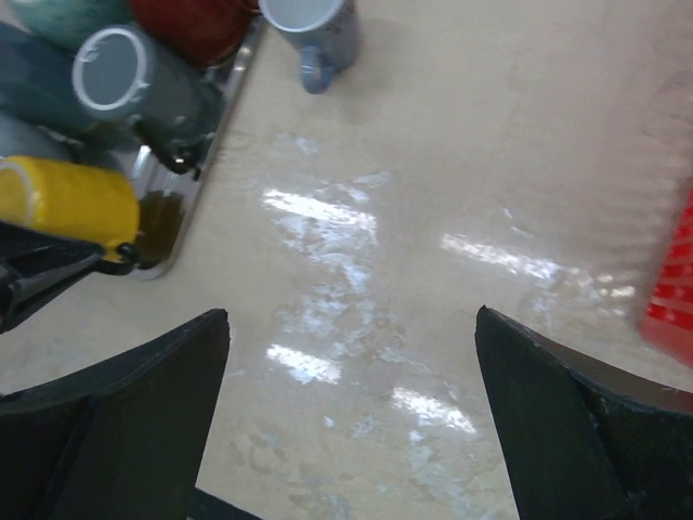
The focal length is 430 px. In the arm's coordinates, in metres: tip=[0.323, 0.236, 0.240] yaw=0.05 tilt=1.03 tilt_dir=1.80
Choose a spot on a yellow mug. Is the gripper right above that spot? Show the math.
Yellow mug: pixel (56, 197)
Where the gripper would land: (429, 320)
Offset right in the picture ≈ -0.266 m
Offset up in the picture ≈ 0.092 m
Picture right, in the arm's axes = (cos(yaw), sin(yaw)) = (cos(0.05), sin(0.05)) = (0.999, 0.050)
Picture up, in the arm's axes = (-sin(yaw), cos(yaw)) = (-0.050, 0.999)
Move = offset right * picture right + offset up * picture up = -0.266 * (0.999, 0.050) + 0.092 * (-0.050, 0.999) = (-0.270, 0.079) m
Target = tip + move = (0.323, 0.236) + (-0.270, 0.079) = (0.053, 0.315) m
Distance to move = sqrt((-0.270)^2 + 0.079^2) = 0.281 m
Lined up (within 0.02 m)? 0.281 >= 0.02, so no
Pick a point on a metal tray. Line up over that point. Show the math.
Metal tray: pixel (167, 194)
Where the gripper would land: (429, 320)
Offset right in the picture ≈ -0.262 m
Offset up in the picture ≈ 0.128 m
Picture right, in the arm's axes = (cos(yaw), sin(yaw)) = (cos(0.05), sin(0.05)) = (0.999, 0.050)
Picture up, in the arm's axes = (-sin(yaw), cos(yaw)) = (-0.050, 0.999)
Move = offset right * picture right + offset up * picture up = -0.262 * (0.999, 0.050) + 0.128 * (-0.050, 0.999) = (-0.268, 0.115) m
Target = tip + move = (0.323, 0.236) + (-0.268, 0.115) = (0.055, 0.351) m
Distance to move = sqrt((-0.268)^2 + 0.115^2) = 0.292 m
Lined up before the move (within 0.02 m)? 0.292 >= 0.02, so no
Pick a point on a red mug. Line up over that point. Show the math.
Red mug: pixel (203, 31)
Where the gripper would land: (429, 320)
Offset right in the picture ≈ -0.198 m
Offset up in the picture ≈ 0.268 m
Picture right, in the arm's axes = (cos(yaw), sin(yaw)) = (cos(0.05), sin(0.05)) = (0.999, 0.050)
Picture up, in the arm's axes = (-sin(yaw), cos(yaw)) = (-0.050, 0.999)
Move = offset right * picture right + offset up * picture up = -0.198 * (0.999, 0.050) + 0.268 * (-0.050, 0.999) = (-0.211, 0.258) m
Target = tip + move = (0.323, 0.236) + (-0.211, 0.258) = (0.112, 0.494) m
Distance to move = sqrt((-0.211)^2 + 0.258^2) = 0.333 m
Lined up before the move (within 0.02 m)? 0.333 >= 0.02, so no
